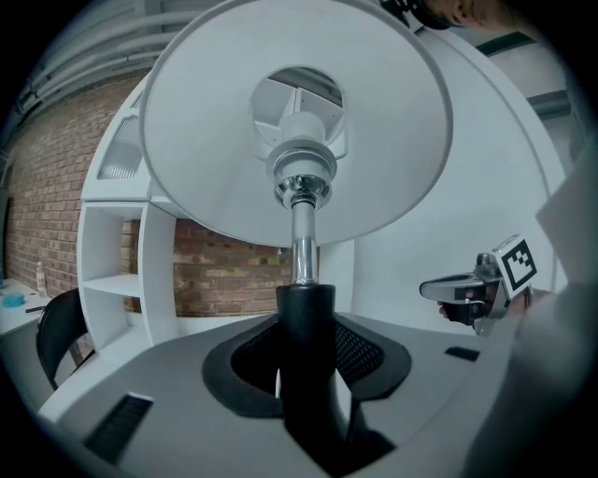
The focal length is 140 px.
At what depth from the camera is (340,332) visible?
0.280 feet

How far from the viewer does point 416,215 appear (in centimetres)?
58.8

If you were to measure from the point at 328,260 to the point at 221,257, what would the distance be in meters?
0.510

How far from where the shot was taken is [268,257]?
0.698 metres

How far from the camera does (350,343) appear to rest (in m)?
0.072

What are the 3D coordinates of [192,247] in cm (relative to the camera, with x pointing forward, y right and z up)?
(54.0, -49.2, -3.4)

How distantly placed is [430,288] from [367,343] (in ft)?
0.710

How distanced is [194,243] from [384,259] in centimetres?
97.8

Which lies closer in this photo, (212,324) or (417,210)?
(212,324)

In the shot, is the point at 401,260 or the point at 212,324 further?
the point at 401,260

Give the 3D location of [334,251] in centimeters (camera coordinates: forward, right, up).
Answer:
(65.9, 15.1, -5.4)

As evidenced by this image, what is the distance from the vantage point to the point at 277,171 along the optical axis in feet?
0.350

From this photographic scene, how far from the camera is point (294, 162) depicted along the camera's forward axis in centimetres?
10.2

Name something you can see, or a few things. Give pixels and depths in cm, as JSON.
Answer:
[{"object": "chrome rod", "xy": [302, 237], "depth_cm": 10.1}, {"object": "black stem", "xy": [306, 317], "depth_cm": 8.1}]

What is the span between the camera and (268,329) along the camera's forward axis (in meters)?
0.080

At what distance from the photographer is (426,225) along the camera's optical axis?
543mm

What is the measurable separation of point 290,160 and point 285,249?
65.0cm

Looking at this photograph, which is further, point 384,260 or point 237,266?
point 384,260
